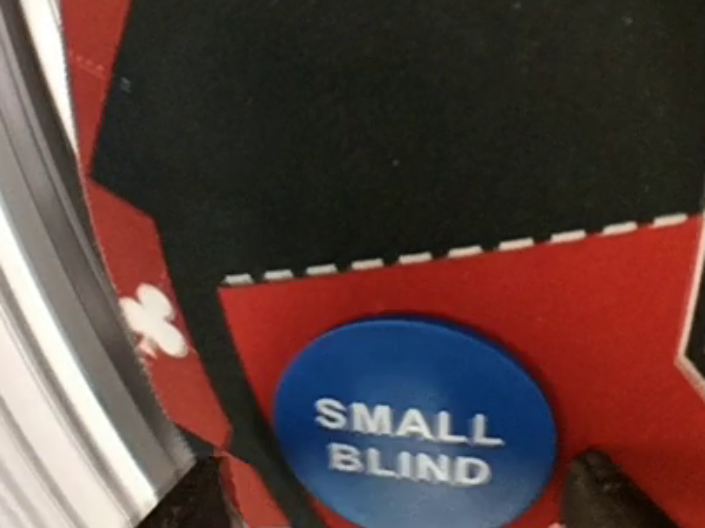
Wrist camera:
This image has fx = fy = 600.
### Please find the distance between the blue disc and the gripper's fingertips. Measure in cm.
1.2

